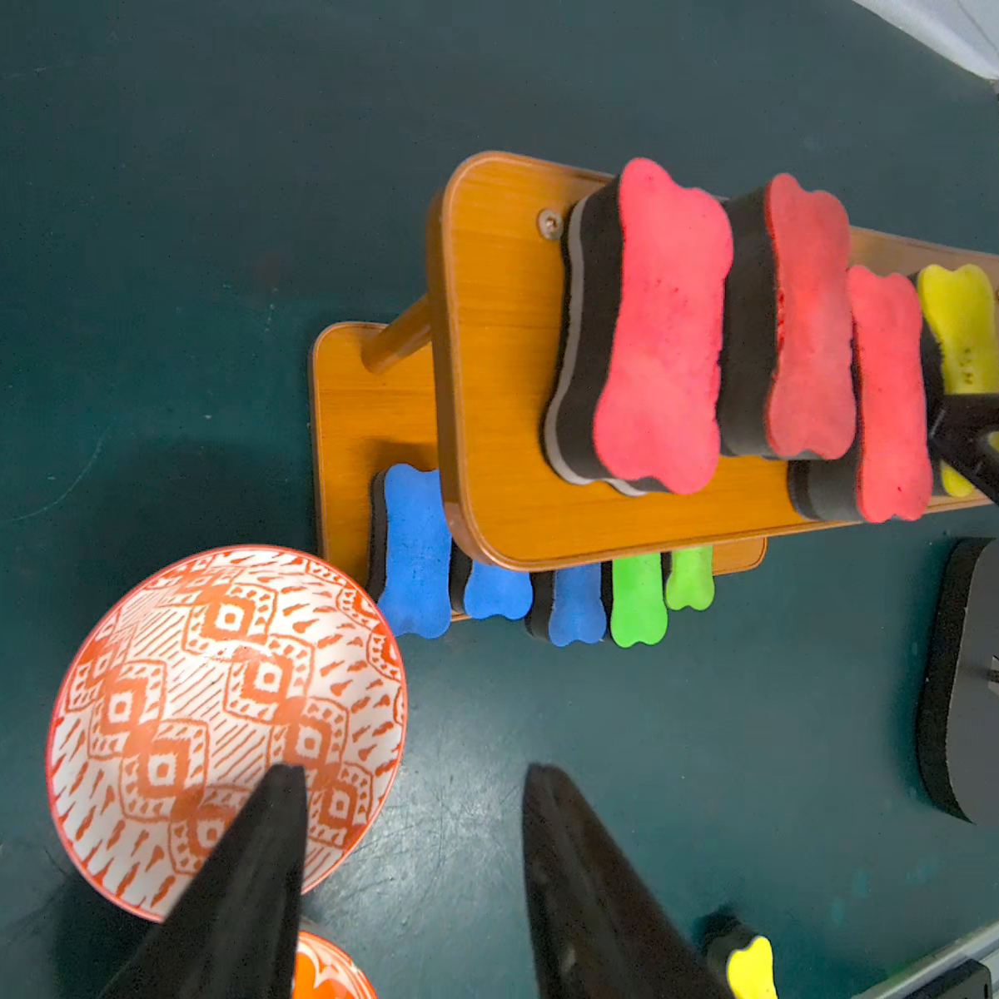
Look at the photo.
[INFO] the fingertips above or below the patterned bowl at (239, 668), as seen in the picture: below
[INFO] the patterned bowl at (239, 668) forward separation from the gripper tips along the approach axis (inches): 4.3
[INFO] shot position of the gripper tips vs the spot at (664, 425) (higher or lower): lower
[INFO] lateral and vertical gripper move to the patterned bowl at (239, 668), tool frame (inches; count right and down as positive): (-2.8, 3.1)
